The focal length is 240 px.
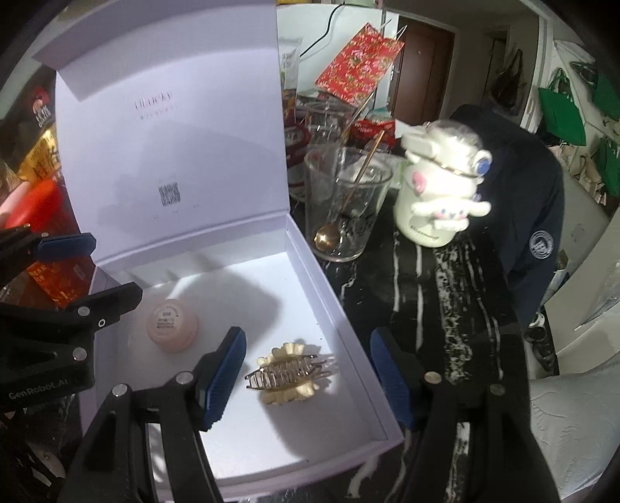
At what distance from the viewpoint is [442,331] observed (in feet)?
0.69

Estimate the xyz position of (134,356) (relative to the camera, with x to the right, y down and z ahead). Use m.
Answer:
(-0.164, 0.084, 0.169)

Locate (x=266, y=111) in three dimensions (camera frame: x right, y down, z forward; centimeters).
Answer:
(-3.5, -13.0, 16.5)

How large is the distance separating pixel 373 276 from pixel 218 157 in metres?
0.19

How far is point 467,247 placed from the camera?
29.6 centimetres

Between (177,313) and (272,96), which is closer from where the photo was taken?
(272,96)

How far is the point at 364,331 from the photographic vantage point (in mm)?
209

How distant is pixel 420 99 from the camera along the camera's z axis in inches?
101.14

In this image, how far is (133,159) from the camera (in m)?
0.14

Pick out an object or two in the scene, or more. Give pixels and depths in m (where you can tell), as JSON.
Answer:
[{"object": "black marble table", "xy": [446, 302], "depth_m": 0.232}, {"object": "white character mug", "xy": [438, 194], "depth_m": 0.216}, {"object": "dark jacket", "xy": [535, 201]}, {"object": "open lilac gift box", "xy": [310, 267], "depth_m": 0.196}, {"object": "round pink jar", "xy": [173, 325], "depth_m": 0.172}, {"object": "gold spoon", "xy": [327, 238], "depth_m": 0.237}]

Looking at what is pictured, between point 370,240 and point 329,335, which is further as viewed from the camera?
point 370,240

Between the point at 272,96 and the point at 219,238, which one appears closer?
the point at 272,96

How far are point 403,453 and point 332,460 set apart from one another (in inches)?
2.38

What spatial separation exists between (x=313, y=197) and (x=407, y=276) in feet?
0.45

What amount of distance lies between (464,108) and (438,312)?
623 mm

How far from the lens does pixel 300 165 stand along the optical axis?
25.3 centimetres

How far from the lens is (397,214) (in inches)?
11.41

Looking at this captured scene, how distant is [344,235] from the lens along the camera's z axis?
0.22m
